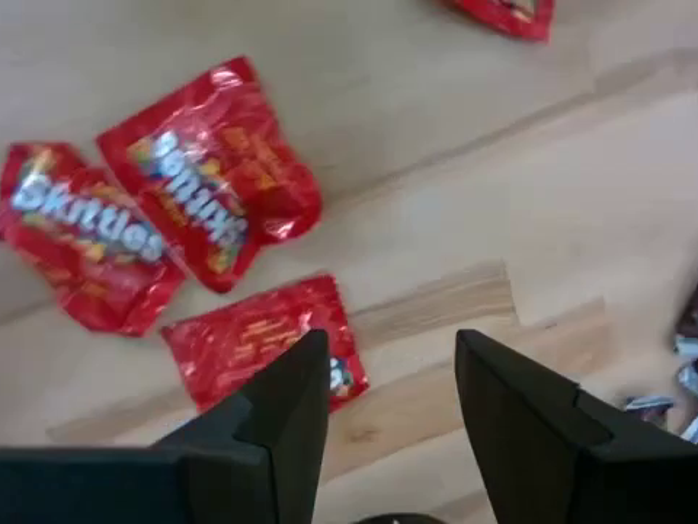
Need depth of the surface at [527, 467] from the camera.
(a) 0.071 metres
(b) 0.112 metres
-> (a) 0.071 metres
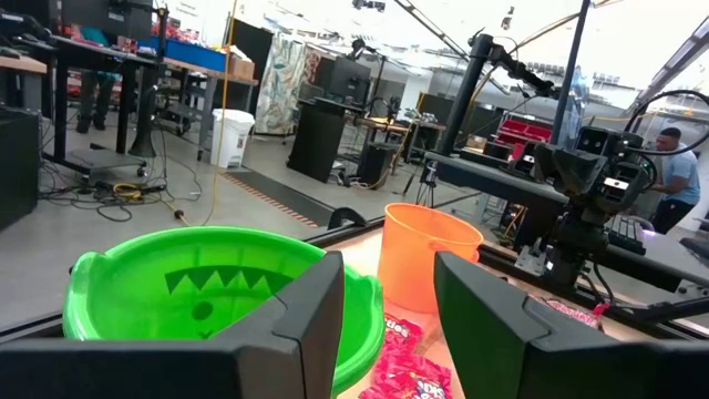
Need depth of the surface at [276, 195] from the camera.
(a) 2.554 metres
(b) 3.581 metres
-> (b) 3.581 metres
